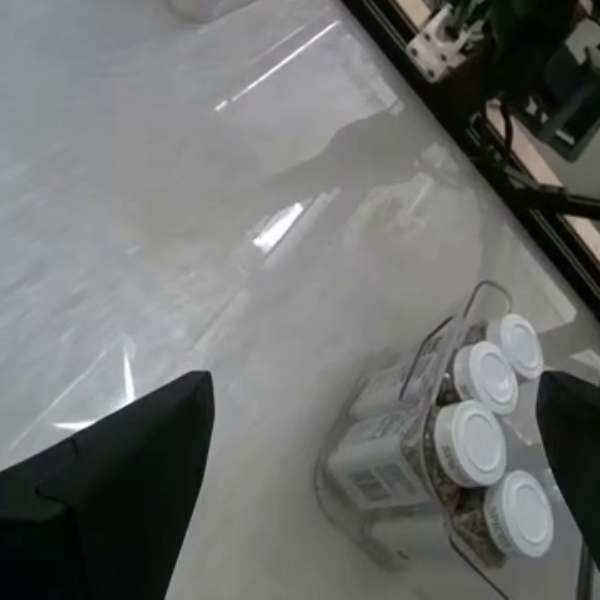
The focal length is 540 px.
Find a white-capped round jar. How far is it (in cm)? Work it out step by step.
Location: (467, 434)
Edge pixels: (459, 404), (480, 486)
Size in the image = sqrt((480 - 459)^2 + (486 - 404)^2) = 85 px
True size ≈ 4.3 cm
Distance from the camera = focal length * true size / size in the image = 540 * 4.3 / 85 = 27.3 cm
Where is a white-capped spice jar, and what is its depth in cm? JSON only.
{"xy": [512, 332], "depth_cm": 35.0}
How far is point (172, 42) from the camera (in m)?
0.404
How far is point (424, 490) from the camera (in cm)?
29.0
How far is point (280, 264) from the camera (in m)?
0.395
